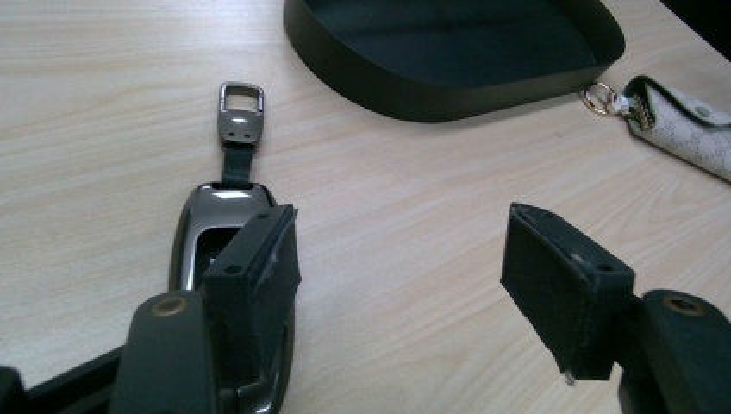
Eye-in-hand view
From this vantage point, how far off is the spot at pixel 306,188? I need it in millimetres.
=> It's 176 millimetres away.
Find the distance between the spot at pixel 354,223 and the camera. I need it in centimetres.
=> Its depth is about 17.5 centimetres.
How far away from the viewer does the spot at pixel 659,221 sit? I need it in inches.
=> 9.8 inches, roughly.
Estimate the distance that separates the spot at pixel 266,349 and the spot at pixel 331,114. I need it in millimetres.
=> Straight line: 152 millimetres.
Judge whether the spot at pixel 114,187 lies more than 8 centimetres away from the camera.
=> Yes
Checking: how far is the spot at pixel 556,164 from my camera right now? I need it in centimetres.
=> It's roughly 24.5 centimetres from the lens.
